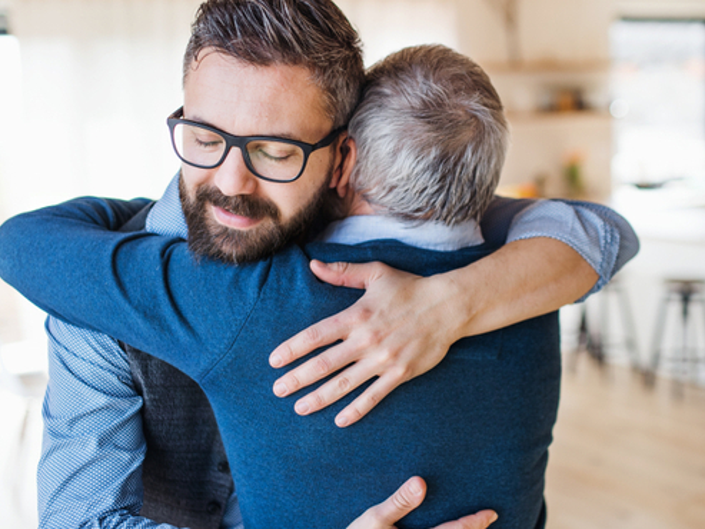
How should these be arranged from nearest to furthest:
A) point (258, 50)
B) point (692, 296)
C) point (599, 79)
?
point (258, 50) → point (692, 296) → point (599, 79)

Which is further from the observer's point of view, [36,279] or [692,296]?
[692,296]

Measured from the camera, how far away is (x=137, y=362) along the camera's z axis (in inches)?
44.7

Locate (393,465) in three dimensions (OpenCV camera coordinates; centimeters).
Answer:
(5, 25, 100)

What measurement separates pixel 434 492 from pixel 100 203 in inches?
26.8

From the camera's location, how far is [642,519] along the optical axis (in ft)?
10.2

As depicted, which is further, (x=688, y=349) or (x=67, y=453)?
(x=688, y=349)

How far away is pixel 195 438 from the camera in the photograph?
1.23 meters

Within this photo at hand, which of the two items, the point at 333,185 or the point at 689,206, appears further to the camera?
the point at 689,206

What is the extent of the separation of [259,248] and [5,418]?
445cm

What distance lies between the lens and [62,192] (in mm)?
5081

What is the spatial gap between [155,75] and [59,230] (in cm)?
439

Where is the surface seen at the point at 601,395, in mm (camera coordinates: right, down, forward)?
(1459, 767, 4589)

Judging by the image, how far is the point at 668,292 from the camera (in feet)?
15.3

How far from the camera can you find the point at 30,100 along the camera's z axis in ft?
16.2

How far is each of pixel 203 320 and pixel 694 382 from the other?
444cm

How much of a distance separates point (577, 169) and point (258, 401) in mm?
5983

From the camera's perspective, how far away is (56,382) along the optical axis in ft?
3.62

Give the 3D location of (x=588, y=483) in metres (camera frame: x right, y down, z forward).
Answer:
(1.04, 0.97, 3.46)

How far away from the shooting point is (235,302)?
37.3 inches

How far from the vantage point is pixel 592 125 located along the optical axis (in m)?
6.80

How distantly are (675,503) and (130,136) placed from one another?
12.6 feet

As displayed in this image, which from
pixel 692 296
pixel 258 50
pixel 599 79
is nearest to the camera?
pixel 258 50
